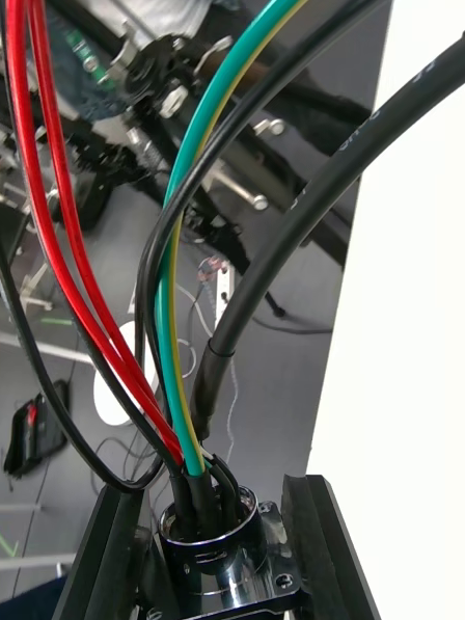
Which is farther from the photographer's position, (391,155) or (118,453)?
(118,453)

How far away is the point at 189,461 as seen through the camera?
0.09 meters

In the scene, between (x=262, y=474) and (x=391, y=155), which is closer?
(x=391, y=155)

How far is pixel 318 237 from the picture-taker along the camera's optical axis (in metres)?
0.79

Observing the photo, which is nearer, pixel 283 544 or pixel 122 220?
pixel 283 544

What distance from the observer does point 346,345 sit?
1.792ft

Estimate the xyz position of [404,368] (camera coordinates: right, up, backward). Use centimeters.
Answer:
(20.3, -6.9, -48.4)

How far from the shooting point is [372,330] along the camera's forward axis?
1.727 feet

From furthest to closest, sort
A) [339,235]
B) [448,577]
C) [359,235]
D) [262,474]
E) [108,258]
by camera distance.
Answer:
1. [108,258]
2. [262,474]
3. [339,235]
4. [359,235]
5. [448,577]

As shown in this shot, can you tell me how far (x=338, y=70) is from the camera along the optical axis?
1.80m

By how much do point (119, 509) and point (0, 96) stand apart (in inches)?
25.08

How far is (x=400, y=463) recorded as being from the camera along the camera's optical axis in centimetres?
45.4

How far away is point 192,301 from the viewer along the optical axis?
2.24 metres

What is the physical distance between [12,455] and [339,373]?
3.29 metres

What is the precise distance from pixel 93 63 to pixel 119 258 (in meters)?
2.56

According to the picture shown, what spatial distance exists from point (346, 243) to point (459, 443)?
46.6cm

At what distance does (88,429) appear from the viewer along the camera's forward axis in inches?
97.32

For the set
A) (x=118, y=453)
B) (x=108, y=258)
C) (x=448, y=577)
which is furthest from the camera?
(x=108, y=258)

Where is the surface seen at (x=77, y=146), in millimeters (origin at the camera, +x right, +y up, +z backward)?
(-241, 253, -622)

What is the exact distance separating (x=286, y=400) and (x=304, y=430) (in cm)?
14.4

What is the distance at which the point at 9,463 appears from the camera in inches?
120.48

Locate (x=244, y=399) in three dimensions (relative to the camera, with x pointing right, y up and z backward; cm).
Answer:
(5.2, -39.0, -178.7)

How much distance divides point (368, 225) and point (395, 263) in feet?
0.25
